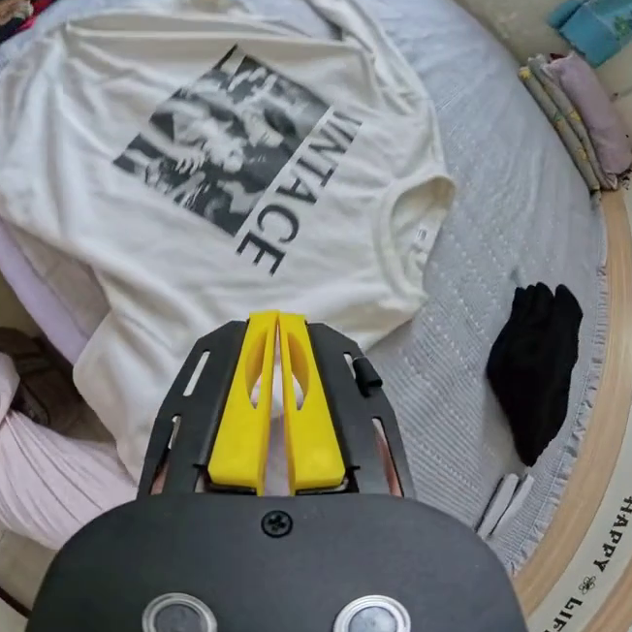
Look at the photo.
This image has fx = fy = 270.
[request] What is the true 3D distance from pixel (464, 224) to pixel (391, 188)? Use centimeters.
[reply] Around 14.4 cm.
[request] Less than 80 cm from the camera: is that where pixel (464, 224) is? Answer yes or no.
[reply] Yes.
[request] Quick check: how far is pixel (514, 206) from pixel (73, 303)? Use centimeters.
[reply] Around 73.5 cm.
[request] I wonder if pixel (416, 293) is further away from the camera than pixel (514, 206). Answer yes or no.
[reply] No.
[request] How far is pixel (441, 202) from where the picture was taken? Use centimeters.
[reply] Around 35.7 cm.
[request] How far is pixel (322, 290) to pixel (416, 293)? Use centimeters.
[reply] Around 12.0 cm.
[request] Estimate how far from the lens pixel (73, 303) is. Use centimeters.
[reply] Around 20.5 cm.
